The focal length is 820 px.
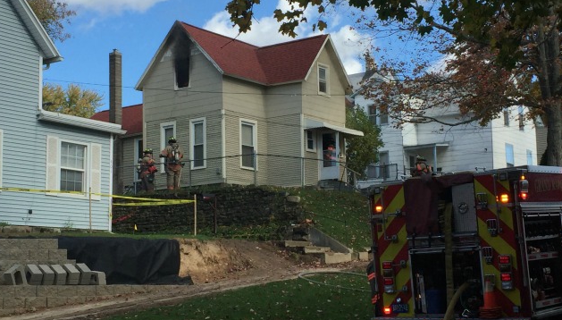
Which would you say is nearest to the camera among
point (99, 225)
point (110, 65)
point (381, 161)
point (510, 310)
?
point (510, 310)

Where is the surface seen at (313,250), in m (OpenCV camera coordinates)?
(0.91, 2.56, 23.26)

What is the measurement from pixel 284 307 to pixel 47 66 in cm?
1385

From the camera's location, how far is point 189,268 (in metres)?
20.1

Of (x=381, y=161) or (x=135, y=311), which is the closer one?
(x=135, y=311)

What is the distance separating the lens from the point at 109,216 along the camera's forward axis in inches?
998

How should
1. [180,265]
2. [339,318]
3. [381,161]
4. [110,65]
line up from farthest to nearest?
[381,161] → [110,65] → [180,265] → [339,318]

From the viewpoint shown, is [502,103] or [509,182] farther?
[502,103]

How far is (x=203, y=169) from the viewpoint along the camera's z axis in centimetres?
3214

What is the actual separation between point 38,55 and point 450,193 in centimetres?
1678

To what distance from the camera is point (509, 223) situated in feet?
32.8

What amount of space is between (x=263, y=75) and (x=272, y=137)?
2700 millimetres

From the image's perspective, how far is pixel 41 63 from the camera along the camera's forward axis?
956 inches

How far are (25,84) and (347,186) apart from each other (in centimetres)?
1387

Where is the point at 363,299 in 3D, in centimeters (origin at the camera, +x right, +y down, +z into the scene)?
(156, 266, 1566)

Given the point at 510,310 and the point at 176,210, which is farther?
the point at 176,210

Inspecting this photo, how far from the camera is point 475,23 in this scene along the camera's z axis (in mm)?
11796

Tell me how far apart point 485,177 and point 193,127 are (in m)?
23.8

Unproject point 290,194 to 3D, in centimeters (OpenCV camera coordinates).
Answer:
(33, 115, 2755)

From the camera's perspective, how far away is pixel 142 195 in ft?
99.2

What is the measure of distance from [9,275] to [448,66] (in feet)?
42.3

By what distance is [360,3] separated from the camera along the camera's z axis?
11.4m

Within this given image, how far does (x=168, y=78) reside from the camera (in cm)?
3436
